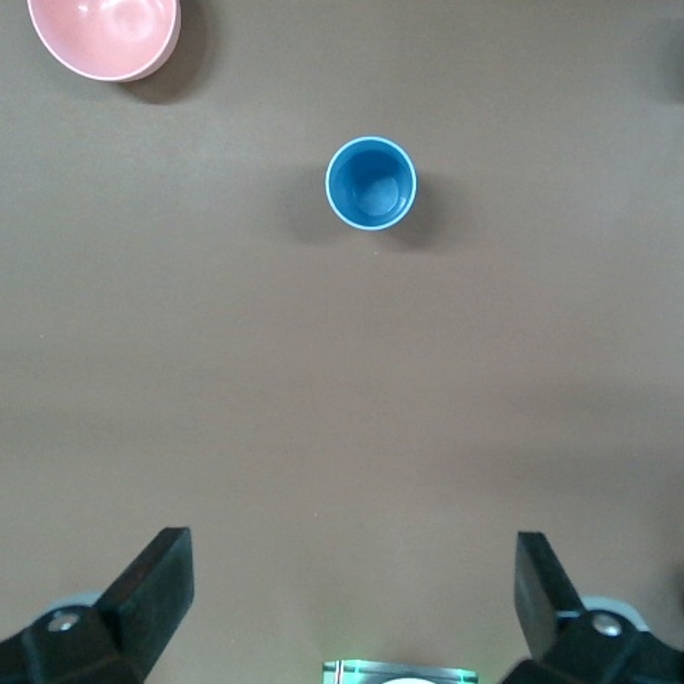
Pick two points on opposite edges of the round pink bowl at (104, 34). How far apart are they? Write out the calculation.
Actual size ≈ 12.2 cm
Edges: (42, 41), (177, 41)
Size in the image = 177 - 42 = 135 px
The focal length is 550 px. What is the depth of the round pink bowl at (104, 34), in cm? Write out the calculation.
Depth = focal length * actual size / size in the image = 550 * 12.2 / 135 = 49.7 cm
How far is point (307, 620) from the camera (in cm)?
68.8
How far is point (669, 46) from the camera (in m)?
0.547
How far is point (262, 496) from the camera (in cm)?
65.3
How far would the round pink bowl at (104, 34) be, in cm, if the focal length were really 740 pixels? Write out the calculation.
Depth = focal length * actual size / size in the image = 740 * 12.2 / 135 = 66.9 cm
